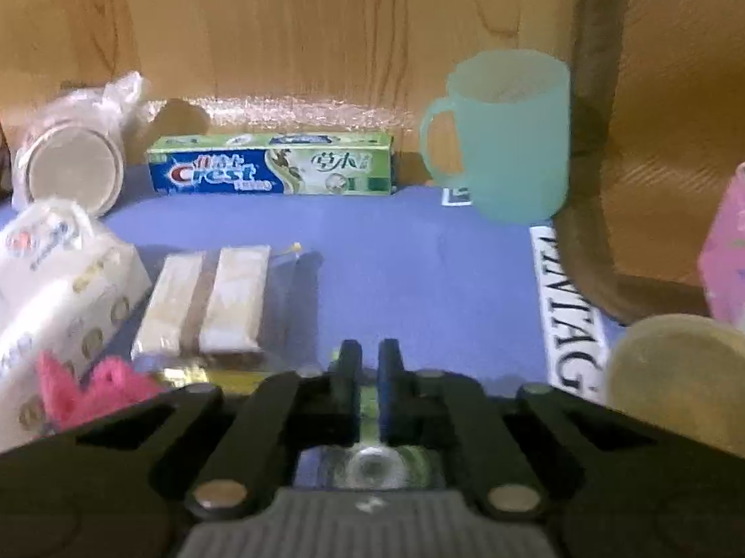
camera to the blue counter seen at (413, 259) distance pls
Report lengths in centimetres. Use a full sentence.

The blue counter seen at (413, 259) lies at roughly 30.3 centimetres from the camera.

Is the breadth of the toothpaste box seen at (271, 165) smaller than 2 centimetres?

no

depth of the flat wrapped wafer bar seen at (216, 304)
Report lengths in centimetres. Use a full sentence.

Seen from the camera, the flat wrapped wafer bar seen at (216, 304) lies at a depth of 23.3 centimetres.

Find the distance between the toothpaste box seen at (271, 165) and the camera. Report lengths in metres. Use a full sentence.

The camera sees the toothpaste box seen at (271, 165) at a depth of 0.367 metres.

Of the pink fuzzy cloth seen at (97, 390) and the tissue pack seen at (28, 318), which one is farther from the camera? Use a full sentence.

Of the tissue pack seen at (28, 318) and the pink fuzzy cloth seen at (97, 390), the more distant from the viewpoint is the tissue pack.

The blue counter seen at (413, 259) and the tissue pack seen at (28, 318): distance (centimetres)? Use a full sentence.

As the crow flies, the blue counter seen at (413, 259) to the tissue pack seen at (28, 318) is 22.3 centimetres.

